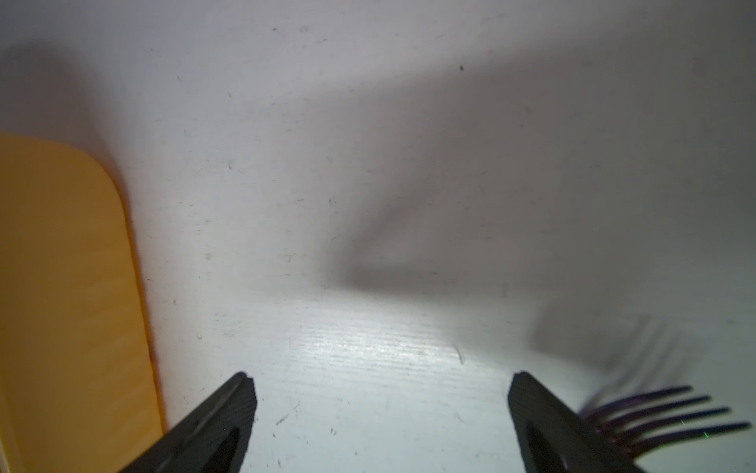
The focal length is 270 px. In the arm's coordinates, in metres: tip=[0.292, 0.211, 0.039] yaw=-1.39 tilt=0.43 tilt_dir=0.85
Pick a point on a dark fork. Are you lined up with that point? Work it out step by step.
Dark fork: at (610, 426)
Spot straight below the gripper: (397, 341)
Error right in the picture ≈ 0.086 m
Error up in the picture ≈ -0.020 m
Picture right, in the arm's axes = (cos(yaw), sin(yaw)) = (cos(-1.39), sin(-1.39)) = (0.180, -0.984)
Picture up, in the arm's axes = (-sin(yaw), cos(yaw)) = (0.984, 0.180)
Move = error right · picture right + error up · picture up = 0.086 · (0.180, -0.984) + (-0.020) · (0.984, 0.180) = (-0.004, -0.088) m
Goal = tip + move = (0.292, 0.211) + (-0.004, -0.088) = (0.288, 0.123) m
Distance to move = √((-0.004)² + (-0.088)²) = 0.088 m
Lined up (within 0.02 m)? 0.088 ≥ 0.02, so no
